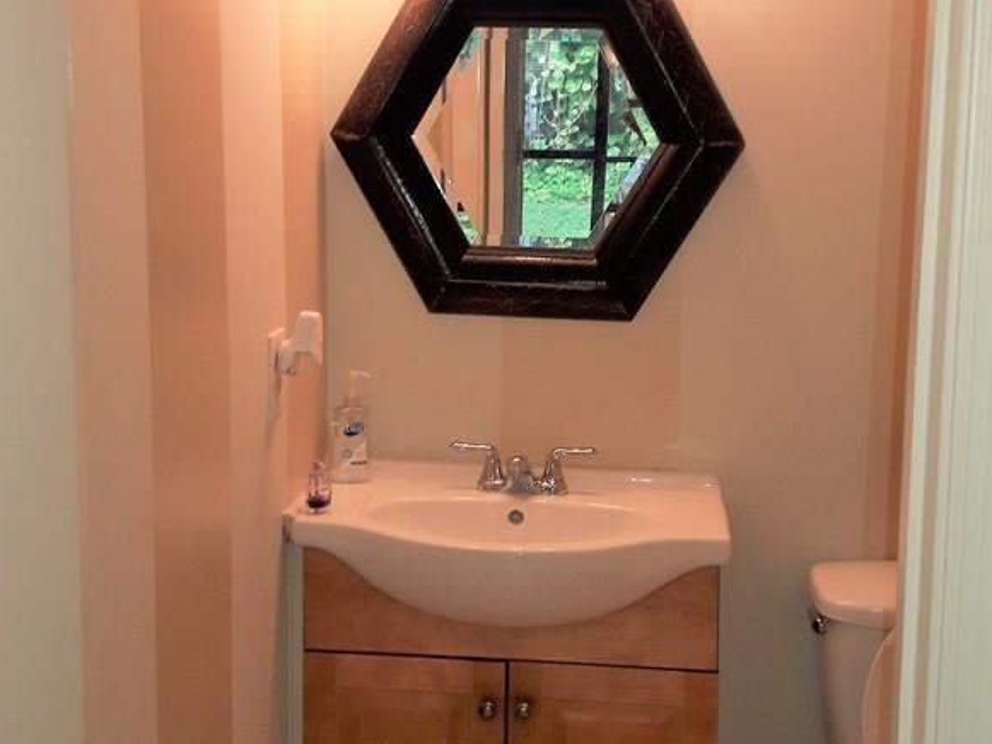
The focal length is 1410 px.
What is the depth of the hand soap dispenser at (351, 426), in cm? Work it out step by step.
Opposite edges: (351, 371), (351, 481)
Real size ≈ 17.4 cm
Size in the image = 481 - 371 = 110 px
Depth = focal length × real size / size in the image = 1410 × 17.4 / 110 = 223.0 cm
